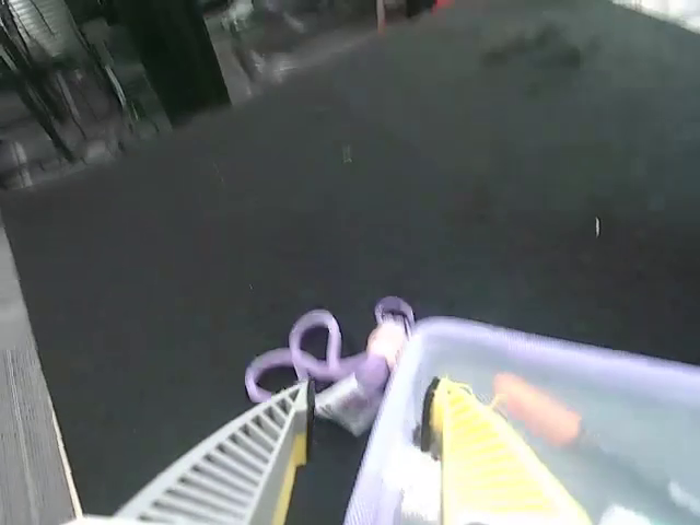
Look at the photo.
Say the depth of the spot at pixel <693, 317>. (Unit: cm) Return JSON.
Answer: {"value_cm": 28.5}
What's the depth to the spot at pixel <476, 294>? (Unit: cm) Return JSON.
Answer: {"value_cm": 31.3}
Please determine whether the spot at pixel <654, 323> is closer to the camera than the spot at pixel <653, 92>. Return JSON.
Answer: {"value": true}
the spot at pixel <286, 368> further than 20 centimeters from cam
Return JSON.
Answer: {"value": true}
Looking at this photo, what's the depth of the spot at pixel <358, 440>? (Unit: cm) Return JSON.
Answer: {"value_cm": 27.7}
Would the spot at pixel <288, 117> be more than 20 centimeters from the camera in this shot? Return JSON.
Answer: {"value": true}
